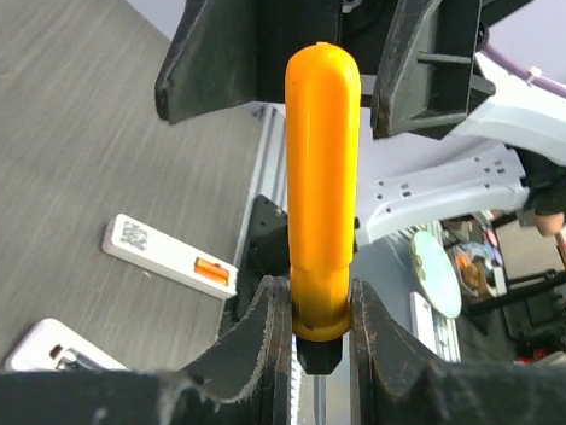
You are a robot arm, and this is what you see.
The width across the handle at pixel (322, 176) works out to 1.6 centimetres.
